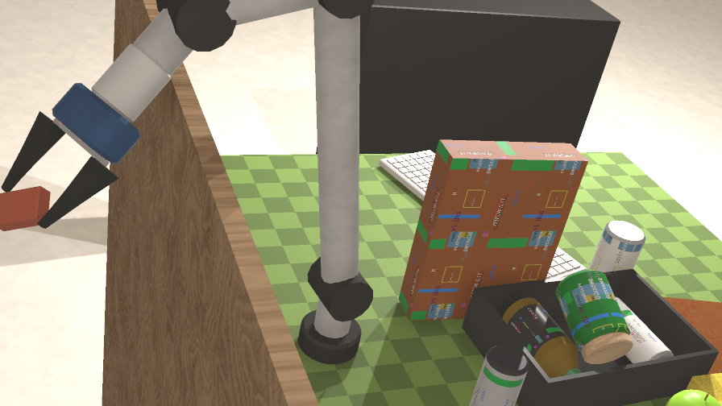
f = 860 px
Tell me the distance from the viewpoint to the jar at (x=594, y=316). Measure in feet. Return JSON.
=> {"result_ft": 3.9}
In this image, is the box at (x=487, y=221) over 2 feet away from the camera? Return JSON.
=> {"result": true}
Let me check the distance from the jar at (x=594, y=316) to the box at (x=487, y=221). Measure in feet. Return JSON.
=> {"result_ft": 0.6}
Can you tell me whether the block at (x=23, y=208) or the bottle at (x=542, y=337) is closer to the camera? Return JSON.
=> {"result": "block"}
